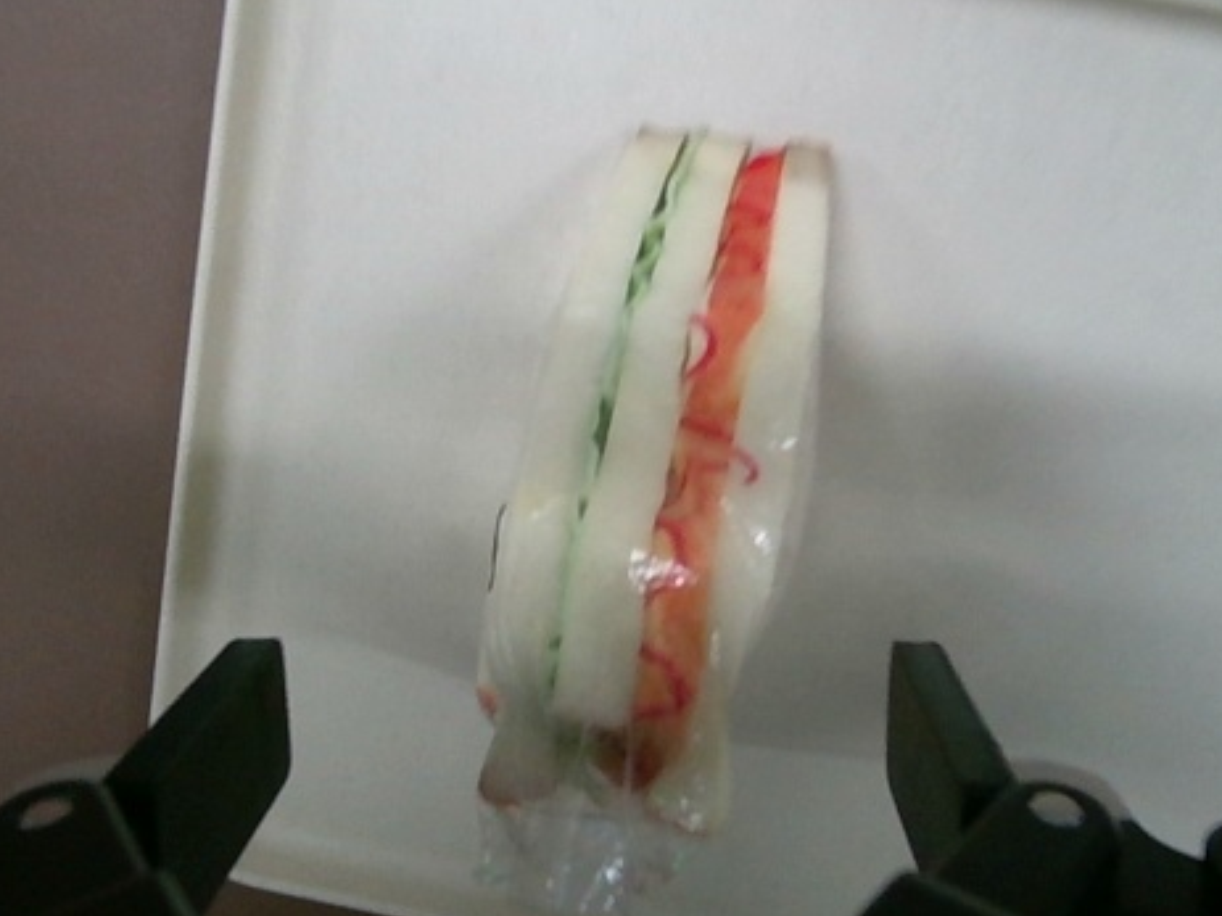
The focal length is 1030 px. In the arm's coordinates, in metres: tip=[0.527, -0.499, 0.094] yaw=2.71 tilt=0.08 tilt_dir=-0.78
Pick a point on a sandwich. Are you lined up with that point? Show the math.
Sandwich: pixel (663, 471)
Going straight down, the gripper lands at: (605, 624)
Error right in the image ~ 0.010 m
Error up in the image ~ 0.024 m
Image right, in the arm's axes = (cos(yaw), sin(yaw)) = (cos(2.71), sin(2.71)) = (-0.908, 0.418)
Image up, in the arm's axes = (-sin(yaw), cos(yaw)) = (-0.418, -0.908)
Move = error right * image right + error up * image up = 0.010 * (-0.908, 0.418) + 0.024 * (-0.418, -0.908) = (-0.019, -0.018) m
Goal = tip + move = (0.527, -0.499) + (-0.019, -0.018) = (0.508, -0.517) m
Distance to move = sqrt((-0.019)**2 + (-0.018)**2) = 0.026 m
Lined up (within 0.02 m)? 0.026 >= 0.02, so no
